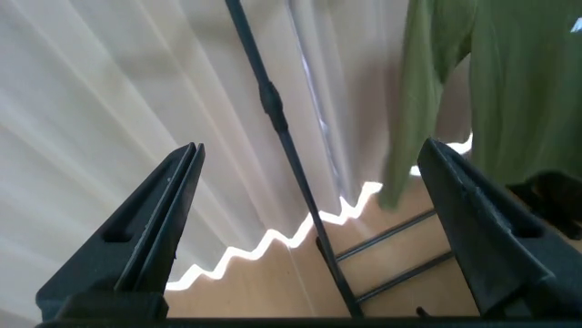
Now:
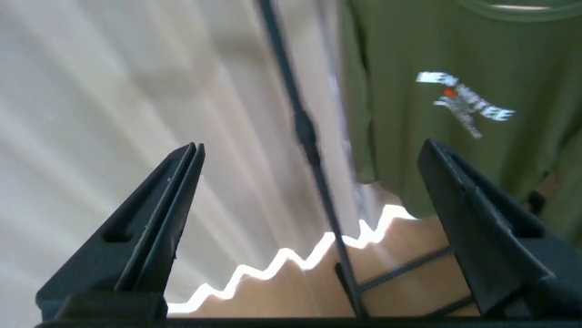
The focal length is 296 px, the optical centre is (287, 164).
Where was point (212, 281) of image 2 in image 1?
[202, 261]
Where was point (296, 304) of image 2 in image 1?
[282, 279]
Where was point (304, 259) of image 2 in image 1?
[289, 238]
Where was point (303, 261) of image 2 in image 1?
[289, 240]
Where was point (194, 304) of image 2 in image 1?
[185, 283]
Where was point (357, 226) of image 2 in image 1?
[338, 204]
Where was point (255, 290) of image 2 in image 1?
[244, 269]
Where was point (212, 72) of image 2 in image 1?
[190, 53]
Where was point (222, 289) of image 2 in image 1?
[212, 269]
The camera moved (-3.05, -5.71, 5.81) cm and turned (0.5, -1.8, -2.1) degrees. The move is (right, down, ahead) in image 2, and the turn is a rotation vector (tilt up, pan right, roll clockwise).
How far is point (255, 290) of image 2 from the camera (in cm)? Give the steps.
In image 1: (244, 269)
Lens distortion: small
Without the rotation = (244, 269) rotated by (-0.5, 1.8, 2.1) degrees = (249, 270)
Disparity in y = 270 - 290 = -20 px
Pixels from centre = 270 - 164 = 106 px
Depth = (focal length * move down - pixels from centre * move ahead) / disparity = (296 * (-5.71) - 106 * 5.81) / (-20) = (-1690.16 - 615.86) / (-20) = -2306.02 / (-20) = 115.3 cm
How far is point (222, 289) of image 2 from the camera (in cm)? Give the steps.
In image 1: (212, 269)
Lens distortion: small
Without the rotation = (212, 269) rotated by (-0.5, 1.8, 2.1) degrees = (218, 268)
Disparity in y = 268 - 289 = -21 px
Pixels from centre = 268 - 164 = 104 px
Depth = (focal length * move down - pixels from centre * move ahead) / disparity = (296 * (-5.71) - 104 * 5.81) / (-21) = (-1690.16 - 604.24) / (-21) = -2294.4 / (-21) = 109.3 cm
